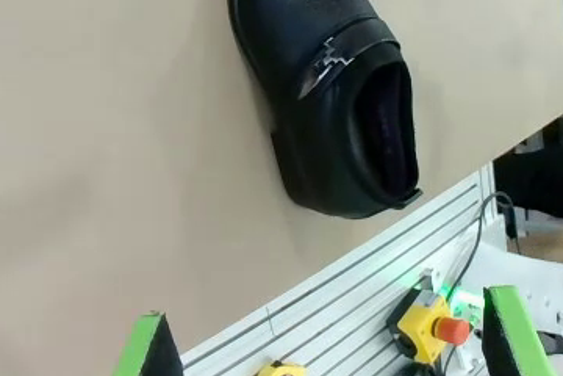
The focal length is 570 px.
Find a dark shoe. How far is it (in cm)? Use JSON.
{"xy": [330, 71], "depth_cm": 37.7}
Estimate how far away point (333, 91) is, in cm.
37.8
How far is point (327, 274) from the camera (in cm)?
69.9
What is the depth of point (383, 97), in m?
0.405
